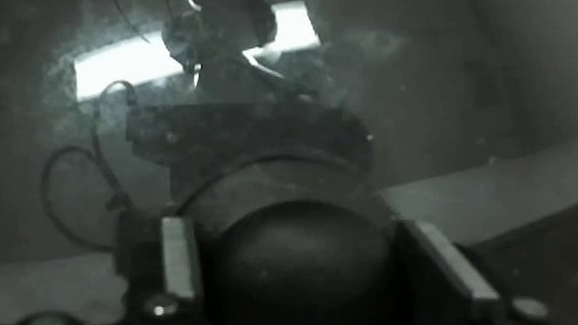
**Question:** Which is further into the scene, point (387, 213) or point (557, 62)?
**Answer:** point (557, 62)

**Question:** How far would I have to move to get from point (557, 62) to point (387, 213) in a straight line?
**Answer:** 8.0 cm

**Question:** is point (399, 208) closer than 30 cm to the camera
**Answer:** yes

**Question:** Looking at this photo, what's the depth of point (65, 55)?
**Answer:** 19.6 cm

**Question:** depth from camera for point (351, 234)
**Answer:** 15.9 cm

**Question:** What distance separates point (121, 11) from the camera?
**Answer:** 19.7 cm

**Question:** What's the z-distance of point (110, 260) from the camera?
**Answer:** 20.1 cm

